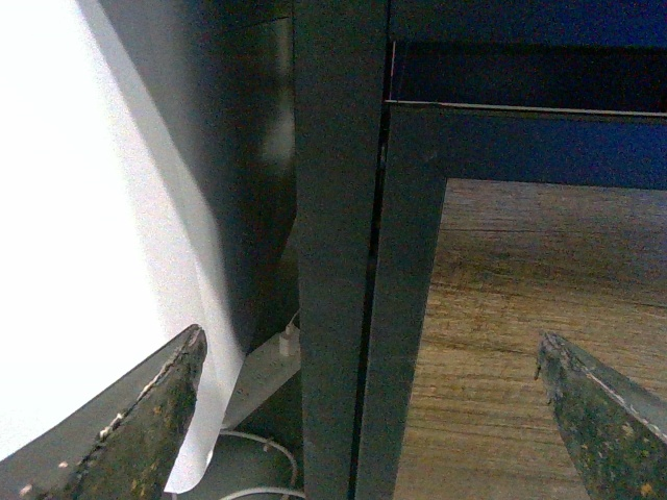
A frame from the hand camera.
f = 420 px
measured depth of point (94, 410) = 3 inches
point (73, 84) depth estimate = 6 inches
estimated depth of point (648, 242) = 7 inches
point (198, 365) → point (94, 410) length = 1 inch
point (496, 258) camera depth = 8 inches
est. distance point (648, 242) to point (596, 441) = 6 inches
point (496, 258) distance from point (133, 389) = 7 inches
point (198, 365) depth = 4 inches
